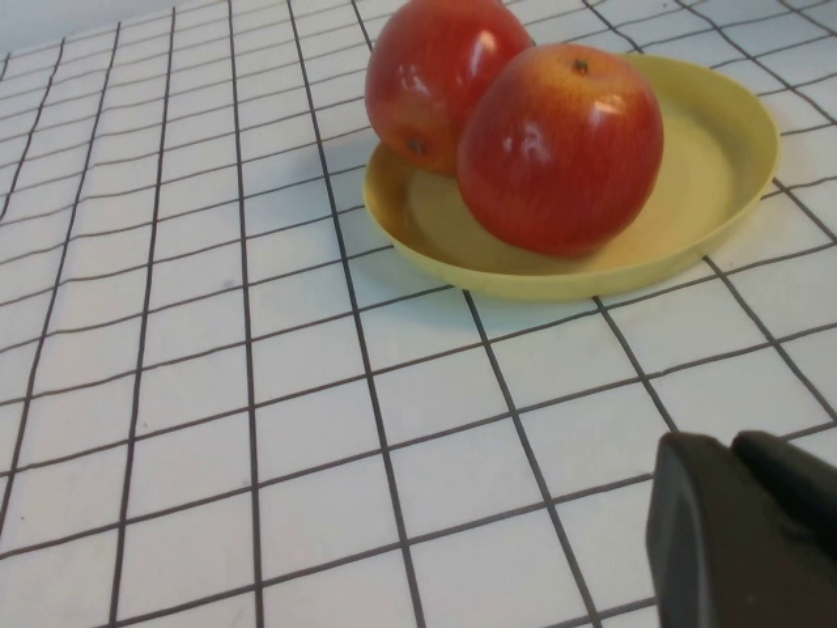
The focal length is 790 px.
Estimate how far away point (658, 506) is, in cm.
11.1
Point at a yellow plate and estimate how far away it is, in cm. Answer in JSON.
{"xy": [722, 136], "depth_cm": 36.7}
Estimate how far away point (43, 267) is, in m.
0.415
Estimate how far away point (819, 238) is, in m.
0.317
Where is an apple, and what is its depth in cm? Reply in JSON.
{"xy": [563, 144], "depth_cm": 28.7}
